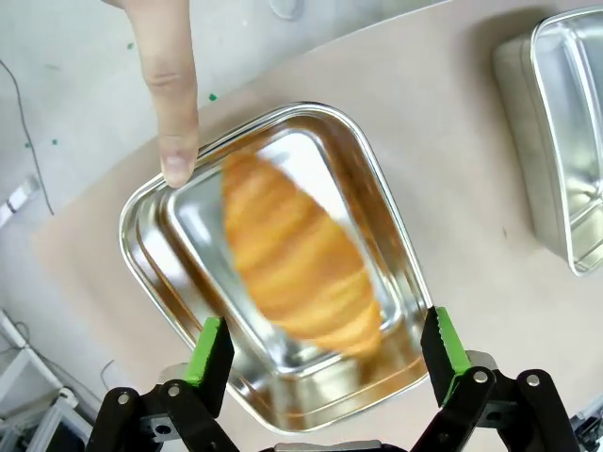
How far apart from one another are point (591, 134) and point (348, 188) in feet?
0.764

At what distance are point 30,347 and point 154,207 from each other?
1.647 meters

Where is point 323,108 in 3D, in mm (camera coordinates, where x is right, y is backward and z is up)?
(9, -138, 52)

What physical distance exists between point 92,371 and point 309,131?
62.39 inches

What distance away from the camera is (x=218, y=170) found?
19.4 centimetres

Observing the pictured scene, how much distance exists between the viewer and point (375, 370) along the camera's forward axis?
0.220m

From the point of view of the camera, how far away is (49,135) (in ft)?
3.138

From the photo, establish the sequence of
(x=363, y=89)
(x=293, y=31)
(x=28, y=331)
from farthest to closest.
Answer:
(x=28, y=331) → (x=293, y=31) → (x=363, y=89)

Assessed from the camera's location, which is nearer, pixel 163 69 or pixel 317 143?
pixel 163 69

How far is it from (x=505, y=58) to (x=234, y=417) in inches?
13.51

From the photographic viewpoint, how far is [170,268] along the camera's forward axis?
195 mm

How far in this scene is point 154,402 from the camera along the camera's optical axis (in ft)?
0.306

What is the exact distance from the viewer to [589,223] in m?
0.238

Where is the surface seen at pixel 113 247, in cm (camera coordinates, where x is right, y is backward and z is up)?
(-12.6, -20.5, -1.1)

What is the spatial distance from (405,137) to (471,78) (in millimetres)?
65

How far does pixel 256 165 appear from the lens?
184 millimetres

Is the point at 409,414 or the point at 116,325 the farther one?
the point at 409,414

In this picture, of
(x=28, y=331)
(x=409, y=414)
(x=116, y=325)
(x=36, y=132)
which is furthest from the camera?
(x=28, y=331)

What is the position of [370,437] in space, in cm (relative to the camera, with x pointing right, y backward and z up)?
(6.9, -29.3, -20.5)

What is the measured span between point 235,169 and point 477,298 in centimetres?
21.2

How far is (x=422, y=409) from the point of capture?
28.8cm

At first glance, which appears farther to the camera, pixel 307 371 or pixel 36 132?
pixel 36 132

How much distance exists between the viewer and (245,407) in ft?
0.623
